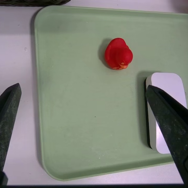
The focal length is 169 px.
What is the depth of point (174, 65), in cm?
31.4
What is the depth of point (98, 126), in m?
0.27
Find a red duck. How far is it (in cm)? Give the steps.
Pixel: (118, 54)
Opposite edges: (109, 43), (126, 68)
Size in pixels = sqrt((126 - 109)^2 + (68 - 43)^2) = 30 px
Physical size ≈ 4.9 cm
Depth = focal length * physical size / size in pixels = 169 * 4.9 / 30 = 27.6 cm
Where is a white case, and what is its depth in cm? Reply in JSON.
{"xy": [167, 86], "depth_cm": 27.2}
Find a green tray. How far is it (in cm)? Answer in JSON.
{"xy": [73, 117], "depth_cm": 26.2}
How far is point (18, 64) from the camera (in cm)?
25.7
